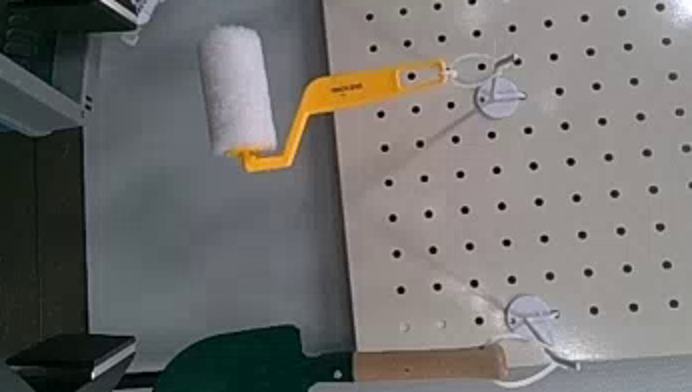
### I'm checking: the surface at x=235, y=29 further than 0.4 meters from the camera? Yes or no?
No

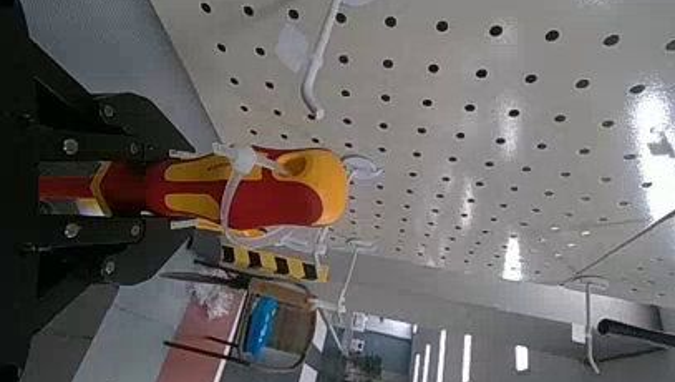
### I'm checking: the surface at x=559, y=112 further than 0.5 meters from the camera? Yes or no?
No

